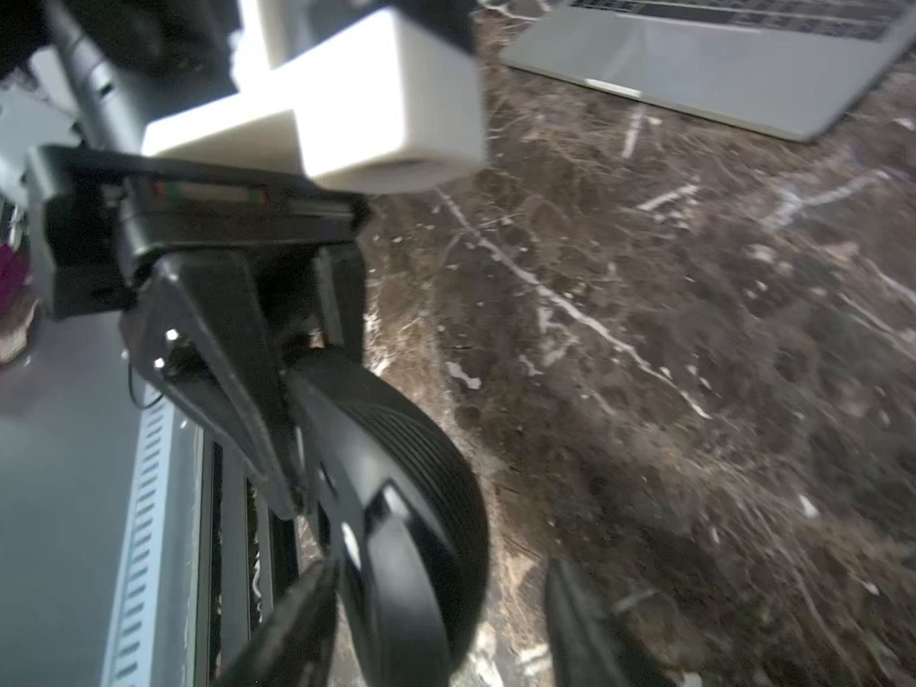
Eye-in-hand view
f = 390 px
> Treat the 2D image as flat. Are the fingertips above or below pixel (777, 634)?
In the 2D image, the fingertips are above pixel (777, 634).
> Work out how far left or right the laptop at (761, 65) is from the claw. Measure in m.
Close to 0.249 m to the right.
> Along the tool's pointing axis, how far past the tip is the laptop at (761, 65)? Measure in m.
0.301 m ahead.
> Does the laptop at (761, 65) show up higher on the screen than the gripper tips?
Yes.
